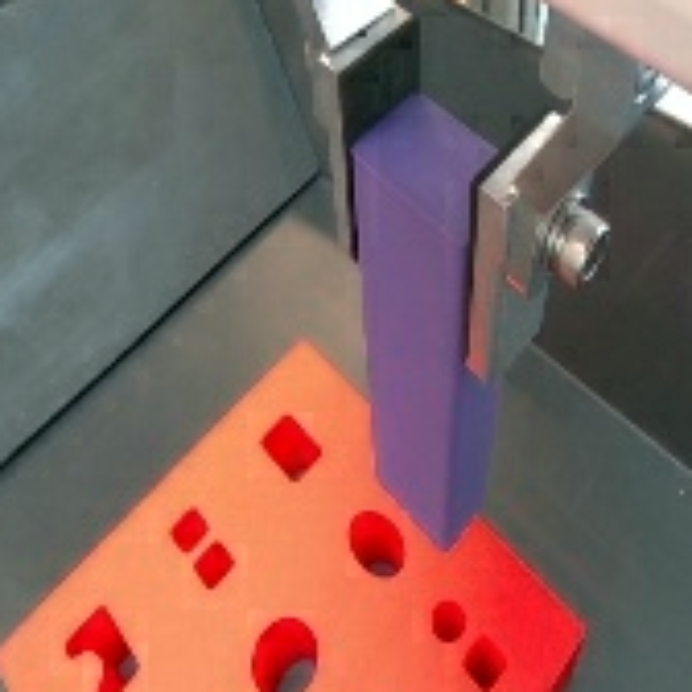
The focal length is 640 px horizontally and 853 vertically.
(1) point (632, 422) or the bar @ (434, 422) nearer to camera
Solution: The bar @ (434, 422).
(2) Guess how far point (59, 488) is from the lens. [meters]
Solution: 0.46 meters.
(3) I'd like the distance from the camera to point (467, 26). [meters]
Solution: 0.42 meters.
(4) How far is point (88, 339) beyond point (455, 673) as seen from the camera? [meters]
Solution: 0.20 meters.
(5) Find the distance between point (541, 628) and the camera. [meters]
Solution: 0.32 meters.
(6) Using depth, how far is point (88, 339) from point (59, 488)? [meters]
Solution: 0.09 meters.
